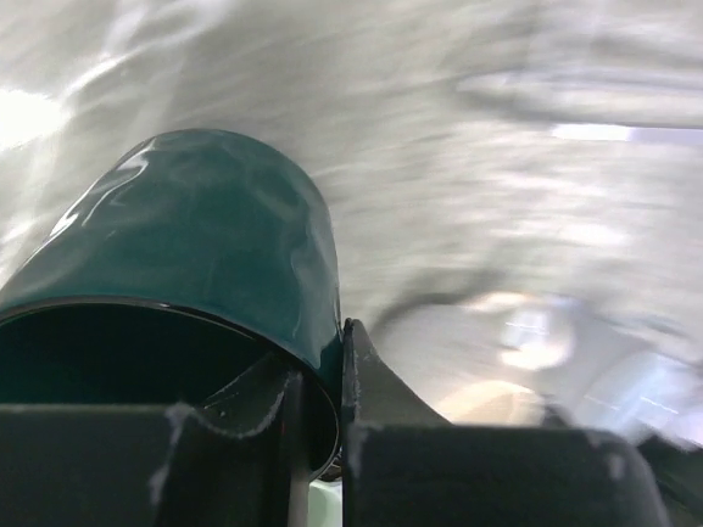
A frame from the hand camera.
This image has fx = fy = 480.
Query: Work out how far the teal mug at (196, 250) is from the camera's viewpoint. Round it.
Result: 4 in.
